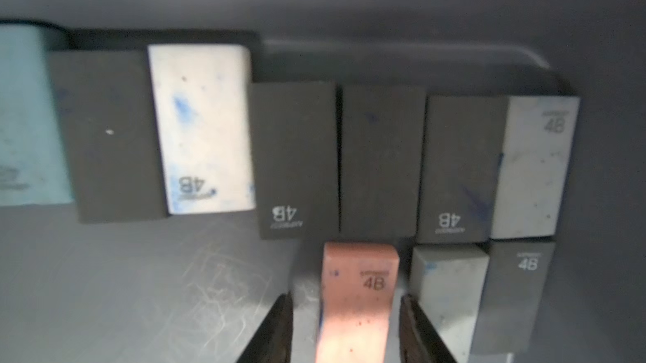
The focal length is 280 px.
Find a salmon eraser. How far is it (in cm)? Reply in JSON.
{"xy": [361, 266], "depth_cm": 8.9}
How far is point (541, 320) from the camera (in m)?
0.10
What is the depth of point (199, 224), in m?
0.09
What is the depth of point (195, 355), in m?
0.11
